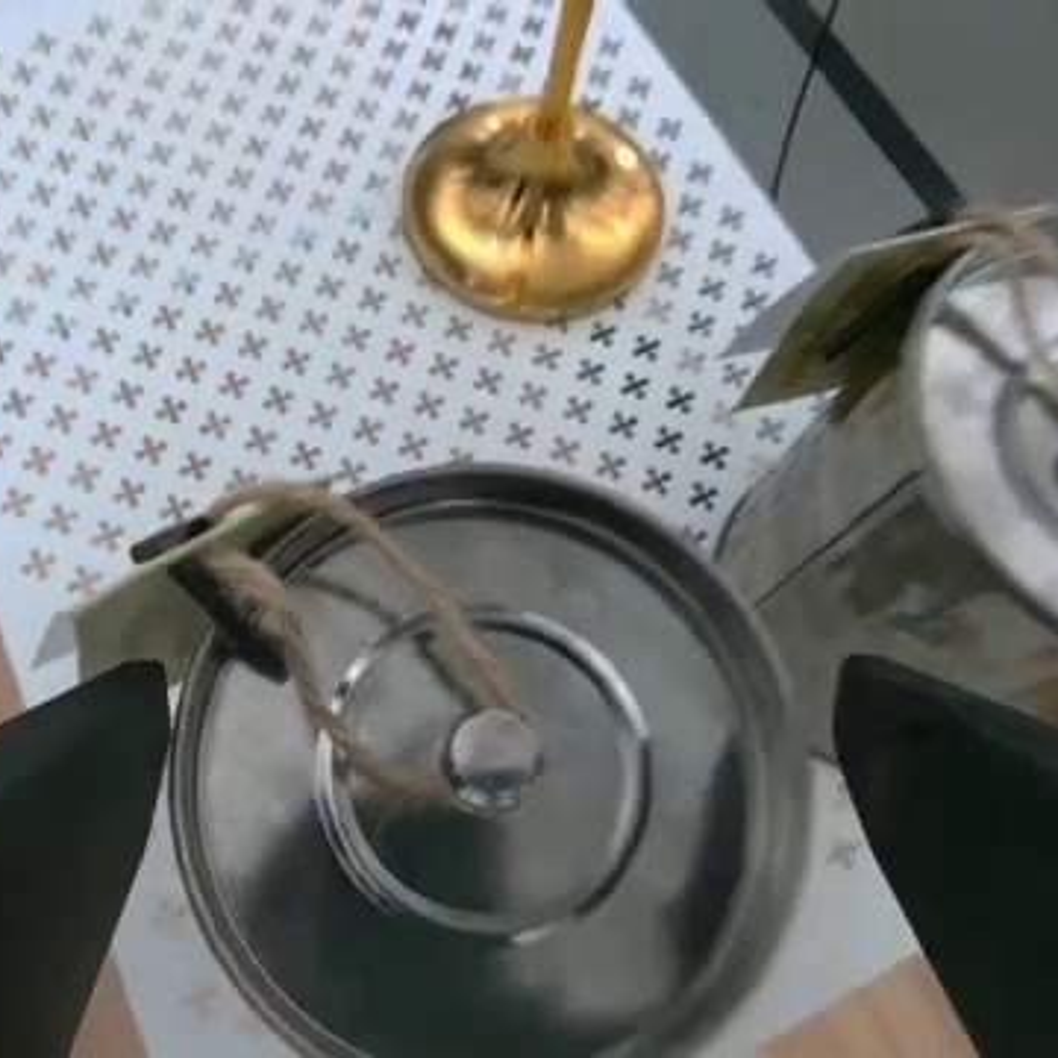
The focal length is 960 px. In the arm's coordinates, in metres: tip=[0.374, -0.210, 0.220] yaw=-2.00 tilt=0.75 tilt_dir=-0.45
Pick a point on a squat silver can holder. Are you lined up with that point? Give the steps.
Squat silver can holder: at (471, 747)
Going straight down, the gripper lands at: (510, 699)
Offset right in the picture ≈ -0.005 m
Offset up in the picture ≈ -0.007 m
Picture right, in the arm's axes = (cos(yaw), sin(yaw)) = (cos(-2.00), sin(-2.00)) = (-0.416, -0.909)
Picture up, in the arm's axes = (-sin(yaw), cos(yaw)) = (0.909, -0.416)
Move = offset right * picture right + offset up * picture up = -0.005 * (-0.416, -0.909) + (-0.007) * (0.909, -0.416) = (-0.004, 0.007) m
New position = tip + move = (0.374, -0.210) + (-0.004, 0.007) = (0.370, -0.203) m
Distance to move = sqrt((-0.004)^2 + 0.007^2) = 0.008 m
Lined up (within 0.02 m)? 0.008 < 0.02, so yes
